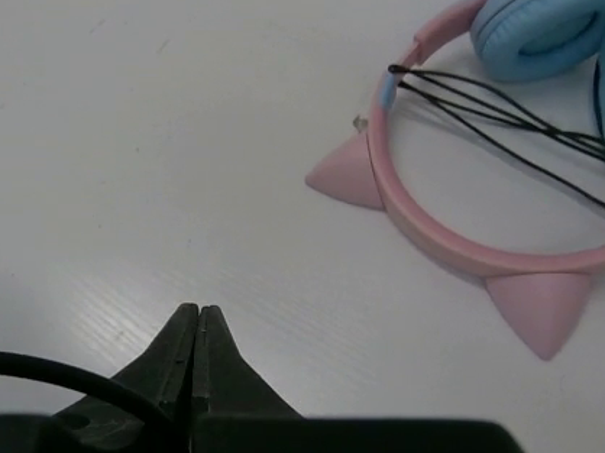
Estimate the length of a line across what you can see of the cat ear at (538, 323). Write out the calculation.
True size ≈ 4.3 cm
Opposite edges: (538, 274), (538, 355)
Size in pixels = 355 − 274 = 81 px
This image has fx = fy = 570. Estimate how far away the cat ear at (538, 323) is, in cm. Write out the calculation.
Depth = focal length × true size / size in pixels = 570 × 4.3 / 81 = 30.3 cm
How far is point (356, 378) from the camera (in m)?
0.308
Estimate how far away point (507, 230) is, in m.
0.329
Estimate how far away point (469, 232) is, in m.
0.332
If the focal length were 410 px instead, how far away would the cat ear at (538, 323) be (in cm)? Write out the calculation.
Depth = focal length × true size / size in pixels = 410 × 4.3 / 81 = 21.8 cm
